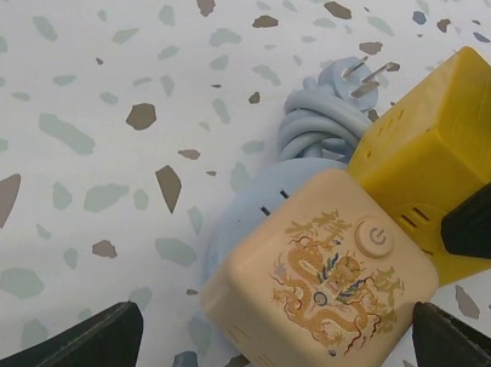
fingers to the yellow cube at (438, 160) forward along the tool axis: 3.4 cm
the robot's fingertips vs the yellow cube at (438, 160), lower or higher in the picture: lower
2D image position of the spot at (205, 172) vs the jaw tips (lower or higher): higher
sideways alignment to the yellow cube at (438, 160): 5.1 cm to the right
